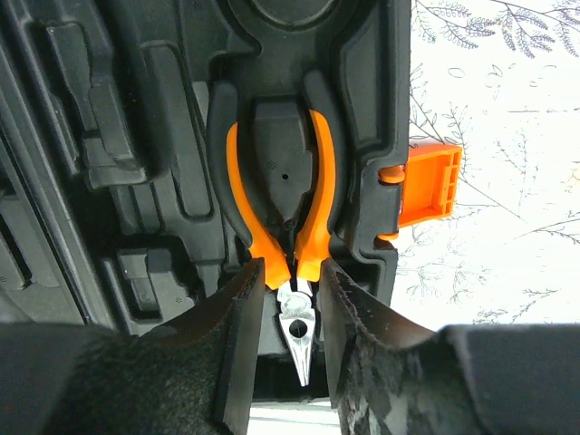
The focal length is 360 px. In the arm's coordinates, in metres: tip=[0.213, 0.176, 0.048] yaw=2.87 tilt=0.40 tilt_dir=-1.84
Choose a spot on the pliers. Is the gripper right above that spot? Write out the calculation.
Pliers: at (313, 239)
Going straight down, the gripper lands at: (292, 240)
Error right in the image ≈ 0.010 m
Error up in the image ≈ 0.004 m
Image right, in the arm's axes = (cos(yaw), sin(yaw)) = (cos(2.87), sin(2.87)) = (-0.963, 0.268)
Image up, in the arm's axes = (-sin(yaw), cos(yaw)) = (-0.268, -0.963)
Move = error right × image right + error up × image up = 0.010 × (-0.963, 0.268) + 0.004 × (-0.268, -0.963) = (-0.011, -0.001) m
New position = tip + move = (0.213, 0.176) + (-0.011, -0.001) = (0.202, 0.175) m
Length of the move = √((-0.011)² + (-0.001)²) = 0.011 m
Lined up (within 0.02 m)? 0.011 < 0.02, so yes
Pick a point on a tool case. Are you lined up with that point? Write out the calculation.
Tool case: at (118, 239)
Going straight down, the gripper lands at: (292, 240)
Error right in the image ≈ -0.087 m
Error up in the image ≈ -0.004 m
Image right, in the arm's axes = (cos(yaw), sin(yaw)) = (cos(2.87), sin(2.87)) = (-0.963, 0.268)
Image up, in the arm's axes = (-sin(yaw), cos(yaw)) = (-0.268, -0.963)
Move = error right × image right + error up × image up = -0.087 × (-0.963, 0.268) + (-0.004) × (-0.268, -0.963) = (0.085, -0.019) m
New position = tip + move = (0.213, 0.176) + (0.085, -0.019) = (0.298, 0.157) m
Length of the move = √(0.085² + (-0.019)²) = 0.087 m
Lined up (within 0.02 m)? 0.087 ≥ 0.02, so no
